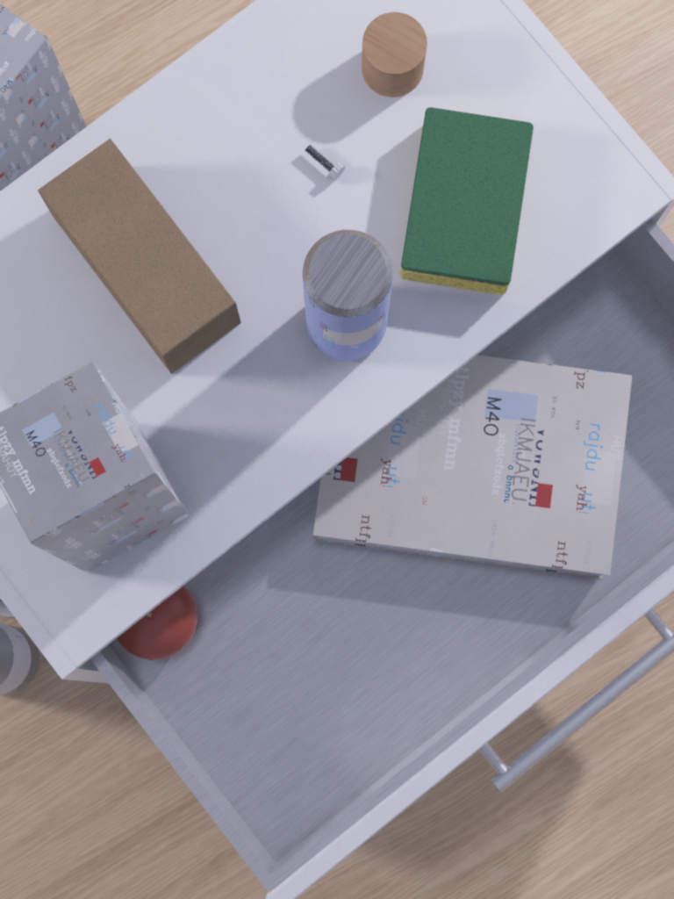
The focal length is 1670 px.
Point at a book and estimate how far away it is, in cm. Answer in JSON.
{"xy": [491, 471], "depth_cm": 117.8}
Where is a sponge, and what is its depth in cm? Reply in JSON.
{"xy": [466, 201], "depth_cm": 109.0}
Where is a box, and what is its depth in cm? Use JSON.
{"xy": [83, 472], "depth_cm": 88.9}
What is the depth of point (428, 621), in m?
1.197
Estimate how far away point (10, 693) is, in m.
1.421
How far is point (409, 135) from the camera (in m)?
1.129
